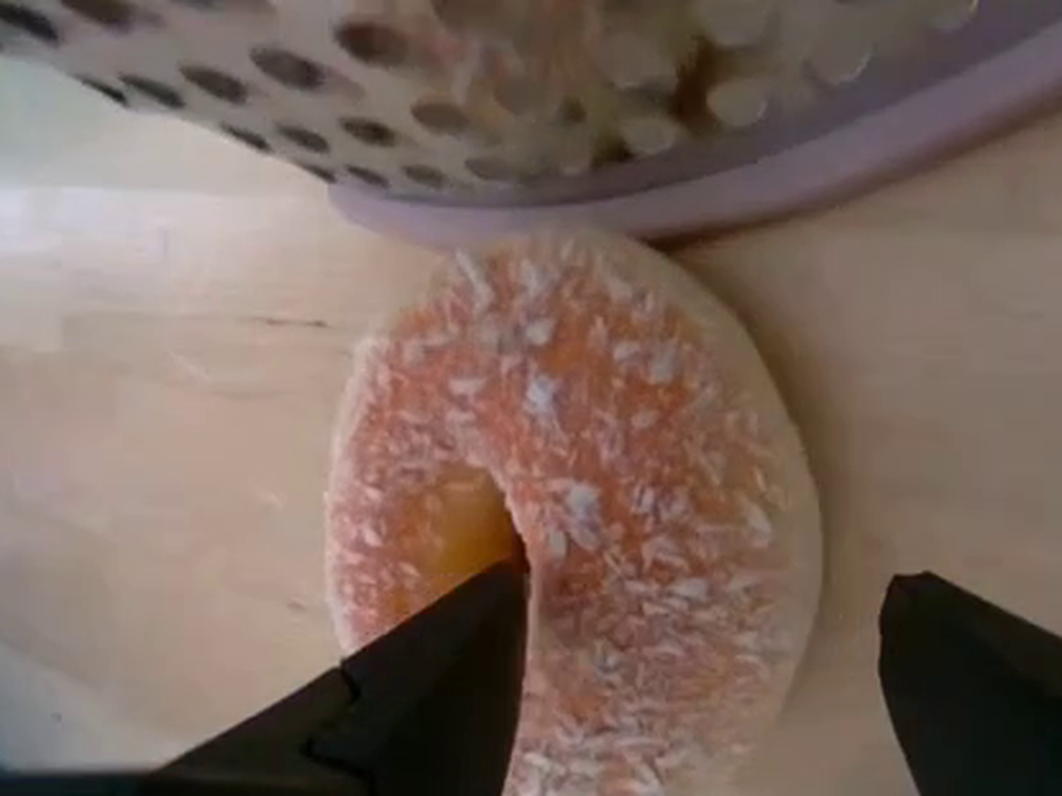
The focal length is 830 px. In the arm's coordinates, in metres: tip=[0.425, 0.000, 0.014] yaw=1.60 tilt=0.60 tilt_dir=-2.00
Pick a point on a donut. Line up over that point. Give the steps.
Donut: at (579, 536)
Spot straight below the gripper: (716, 593)
Gap right in the picture ≈ -0.018 m
Gap up in the picture ≈ 0.007 m
Picture right, in the arm's axes = (cos(yaw), sin(yaw)) = (cos(1.60), sin(1.60)) = (-0.029, 1.000)
Picture up, in the arm's axes = (-sin(yaw), cos(yaw)) = (-1.000, -0.029)
Move = gap right × picture right + gap up × picture up = -0.018 × (-0.029, 1.000) + 0.007 × (-1.000, -0.029) = (-0.006, -0.018) m
Target = tip + move = (0.425, 0.000) + (-0.006, -0.018) = (0.419, -0.018) m
Distance to move = √((-0.006)² + (-0.018)²) = 0.019 m
Already lined up (within 0.02 m)? 0.019 < 0.02, so yes
